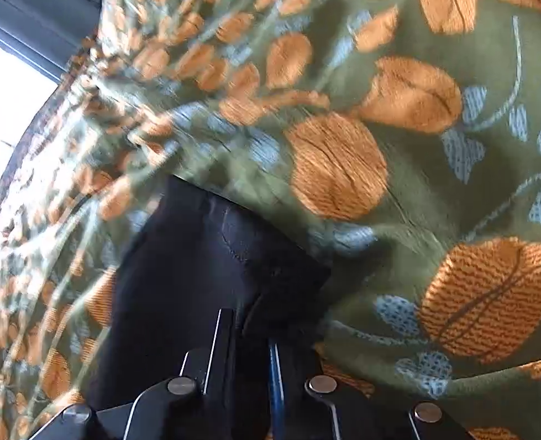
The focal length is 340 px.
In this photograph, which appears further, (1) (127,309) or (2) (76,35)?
(2) (76,35)

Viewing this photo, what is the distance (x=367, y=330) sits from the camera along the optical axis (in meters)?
0.103

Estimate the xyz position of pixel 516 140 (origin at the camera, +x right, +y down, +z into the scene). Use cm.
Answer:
(8.4, -2.8, 9.1)

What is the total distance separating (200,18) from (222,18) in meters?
0.046

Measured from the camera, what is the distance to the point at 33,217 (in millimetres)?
510

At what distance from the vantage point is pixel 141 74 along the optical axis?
1.080 ft

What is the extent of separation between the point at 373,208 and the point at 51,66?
2.030 metres

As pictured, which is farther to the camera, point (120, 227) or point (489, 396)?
point (120, 227)

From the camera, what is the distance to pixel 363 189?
118 millimetres

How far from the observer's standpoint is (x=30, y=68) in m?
1.544

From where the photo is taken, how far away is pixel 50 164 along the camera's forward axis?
0.558 meters

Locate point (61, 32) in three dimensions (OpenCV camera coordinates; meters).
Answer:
(-1.096, -1.023, 1.377)

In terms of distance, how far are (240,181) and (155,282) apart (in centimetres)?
6.8

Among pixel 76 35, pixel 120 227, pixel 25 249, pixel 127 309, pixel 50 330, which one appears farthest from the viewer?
pixel 76 35

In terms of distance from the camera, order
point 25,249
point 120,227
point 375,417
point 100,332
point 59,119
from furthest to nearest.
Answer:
1. point 59,119
2. point 25,249
3. point 120,227
4. point 100,332
5. point 375,417

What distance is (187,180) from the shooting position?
0.679ft

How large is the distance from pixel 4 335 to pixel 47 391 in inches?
12.13

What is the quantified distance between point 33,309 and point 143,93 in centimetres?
29.3

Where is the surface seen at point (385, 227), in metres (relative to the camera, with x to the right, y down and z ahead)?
(0.038, 0.002, 0.109)

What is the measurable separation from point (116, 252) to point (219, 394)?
20.0 centimetres

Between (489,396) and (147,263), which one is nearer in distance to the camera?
(489,396)

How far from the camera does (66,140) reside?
0.523 metres

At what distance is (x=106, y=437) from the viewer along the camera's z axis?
5.7 cm
